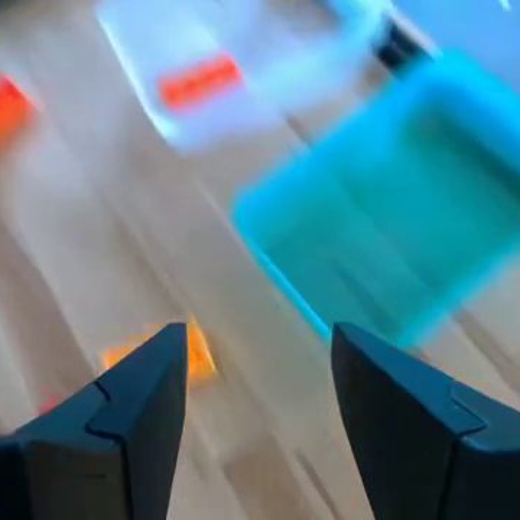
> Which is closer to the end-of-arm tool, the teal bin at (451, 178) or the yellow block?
yellow block
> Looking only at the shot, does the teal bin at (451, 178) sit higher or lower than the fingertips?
higher
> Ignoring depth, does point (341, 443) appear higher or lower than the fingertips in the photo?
lower
